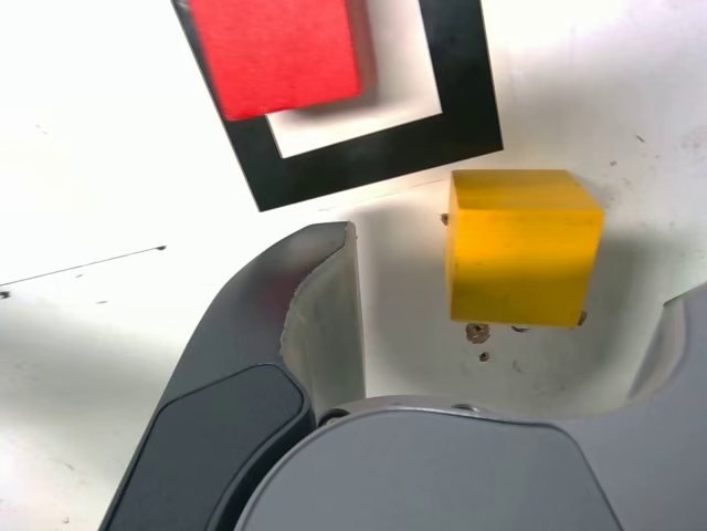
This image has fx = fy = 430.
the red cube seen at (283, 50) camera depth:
109 mm
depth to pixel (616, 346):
183 mm
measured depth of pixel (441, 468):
53 mm
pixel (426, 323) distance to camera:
192 mm
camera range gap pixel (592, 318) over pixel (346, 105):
26 mm
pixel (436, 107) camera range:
149 mm
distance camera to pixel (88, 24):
153 mm
